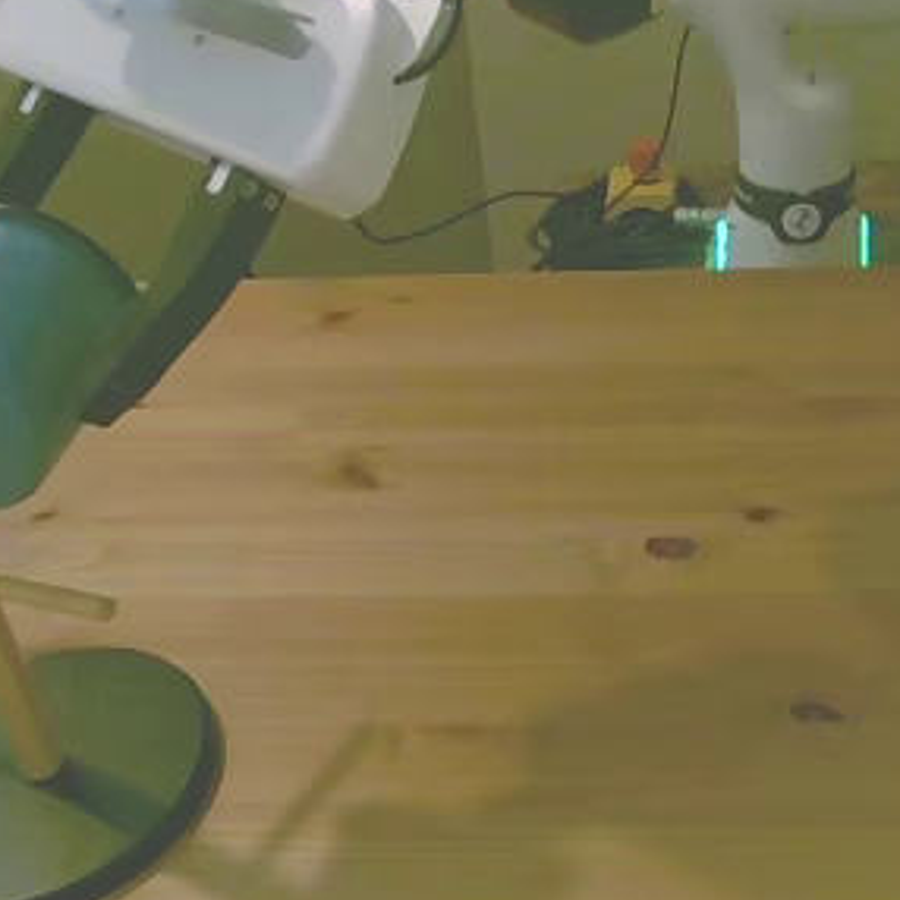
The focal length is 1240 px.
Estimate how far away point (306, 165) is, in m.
0.391
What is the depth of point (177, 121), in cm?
41.9
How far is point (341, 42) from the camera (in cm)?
39.8
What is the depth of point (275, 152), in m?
0.397
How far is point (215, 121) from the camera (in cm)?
41.0
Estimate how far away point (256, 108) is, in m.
0.405
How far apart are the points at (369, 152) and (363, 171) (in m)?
0.006
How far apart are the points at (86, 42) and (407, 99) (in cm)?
12.9
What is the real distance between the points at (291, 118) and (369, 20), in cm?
4.0
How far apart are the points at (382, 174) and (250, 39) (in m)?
0.065
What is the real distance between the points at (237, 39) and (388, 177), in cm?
7.0
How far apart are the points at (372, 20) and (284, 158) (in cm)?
5.3
